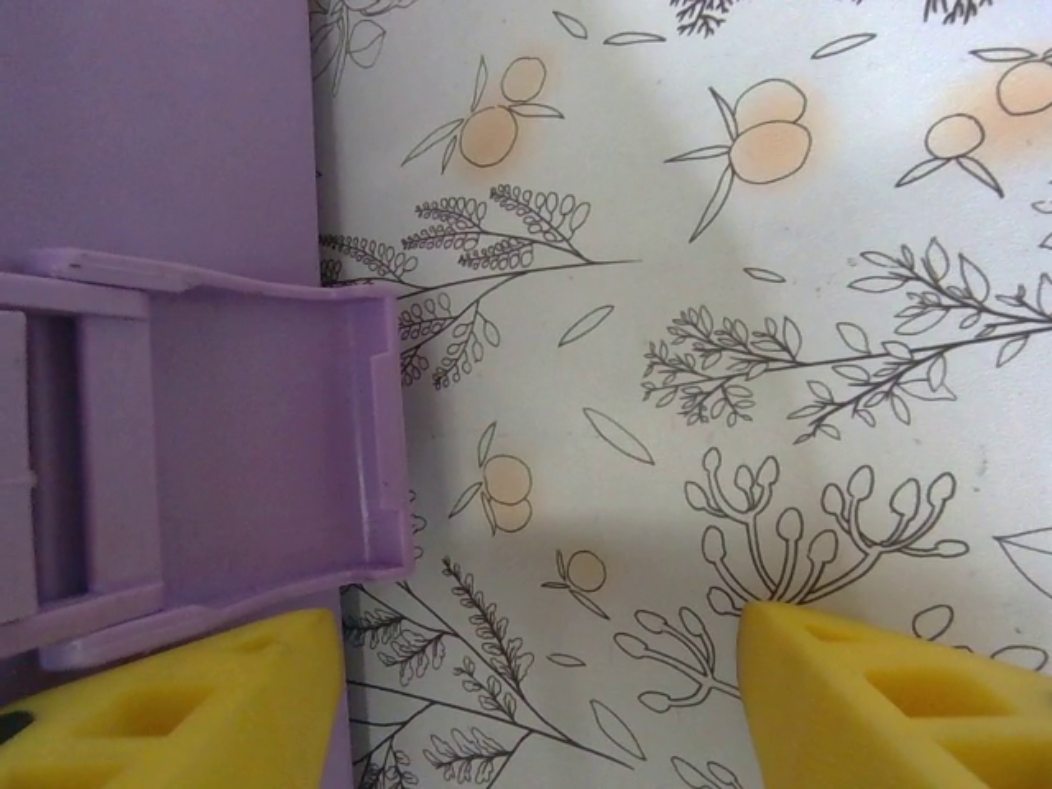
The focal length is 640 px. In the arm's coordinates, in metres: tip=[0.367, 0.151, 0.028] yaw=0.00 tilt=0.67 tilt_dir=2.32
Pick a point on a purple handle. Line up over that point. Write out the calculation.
Purple handle: pixel (247, 444)
Spot straight below the gripper: (577, 612)
Error right in the image ≈ -0.039 m
Error up in the image ≈ 0.029 m
Image right, in the arm's axes = (cos(yaw), sin(yaw)) = (cos(0.00), sin(0.00)) = (1.000, 0.000)
Image up, in the arm's axes = (-sin(yaw), cos(yaw)) = (0.000, 1.000)
Move = error right · image right + error up · image up = -0.039 · (1.000, 0.000) + 0.029 · (0.000, 1.000) = (-0.039, 0.029) m
New position = tip + move = (0.367, 0.151) + (-0.039, 0.029) = (0.328, 0.180) m
Length of the move = √((-0.039)² + 0.029²) = 0.049 m
Lined up before the move (within 0.02 m)? 0.049 ≥ 0.02, so no
